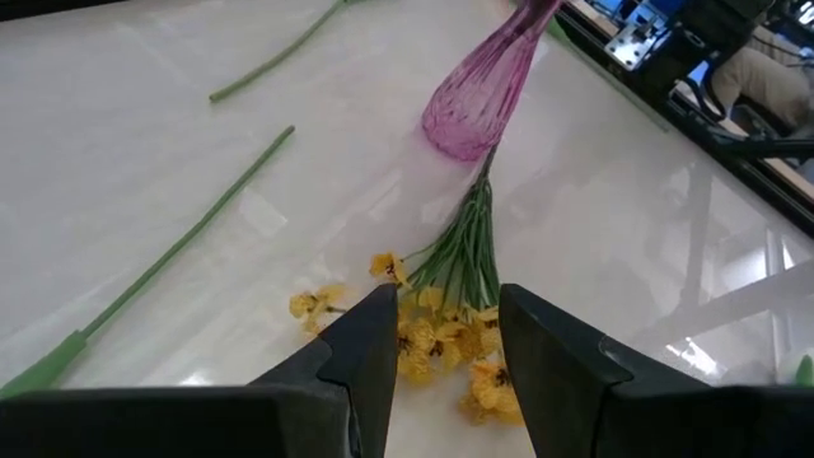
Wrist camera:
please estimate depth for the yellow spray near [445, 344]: 8.8 inches
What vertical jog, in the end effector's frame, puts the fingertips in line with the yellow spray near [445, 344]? 3.1 inches down
